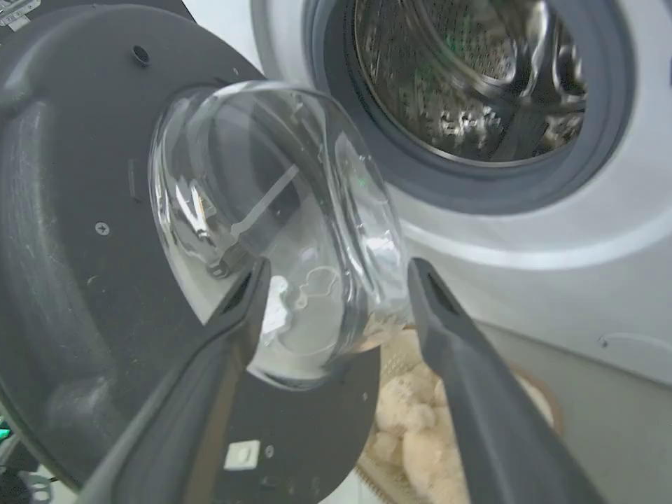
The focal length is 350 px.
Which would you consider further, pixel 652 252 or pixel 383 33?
pixel 383 33

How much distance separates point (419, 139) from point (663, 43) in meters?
0.269

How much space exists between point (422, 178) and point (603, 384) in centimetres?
40.3

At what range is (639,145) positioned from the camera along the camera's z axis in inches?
11.48

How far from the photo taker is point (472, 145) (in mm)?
444

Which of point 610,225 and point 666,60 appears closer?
point 666,60

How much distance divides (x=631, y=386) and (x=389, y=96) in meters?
0.532

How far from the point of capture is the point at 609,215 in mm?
353

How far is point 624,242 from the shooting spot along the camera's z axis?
1.185 ft

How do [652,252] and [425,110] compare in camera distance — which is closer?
[652,252]

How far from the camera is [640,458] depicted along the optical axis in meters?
0.435

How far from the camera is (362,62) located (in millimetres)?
429

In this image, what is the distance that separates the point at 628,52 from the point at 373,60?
0.880 ft

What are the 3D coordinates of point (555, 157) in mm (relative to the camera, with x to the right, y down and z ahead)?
(237, -102, 370)

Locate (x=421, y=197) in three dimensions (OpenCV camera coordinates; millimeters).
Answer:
(119, -78, 483)

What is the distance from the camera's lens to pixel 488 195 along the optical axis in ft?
1.391

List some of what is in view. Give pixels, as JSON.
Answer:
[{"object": "glass bowl", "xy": [276, 224]}]

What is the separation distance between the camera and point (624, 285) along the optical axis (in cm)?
38.1
